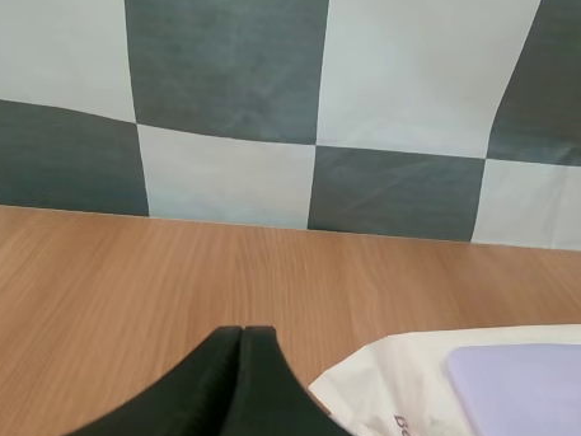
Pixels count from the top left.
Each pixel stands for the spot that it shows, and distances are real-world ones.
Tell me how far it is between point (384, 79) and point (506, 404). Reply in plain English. Between point (384, 79) and point (506, 404), the distance is 28.6 cm.
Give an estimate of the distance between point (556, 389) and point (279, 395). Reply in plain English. The actual distance between point (556, 389) and point (279, 395) is close to 16.7 cm.
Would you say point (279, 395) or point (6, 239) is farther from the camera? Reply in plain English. Comparing point (6, 239) and point (279, 395), the more distant object is point (6, 239).
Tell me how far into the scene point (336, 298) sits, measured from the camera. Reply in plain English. The camera is separated from point (336, 298) by 38.4 cm.
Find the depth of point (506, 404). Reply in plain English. Judging by eye, point (506, 404) is 19.4 cm from the camera.
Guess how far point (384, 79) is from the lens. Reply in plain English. Judging by eye, point (384, 79) is 40.8 cm from the camera.
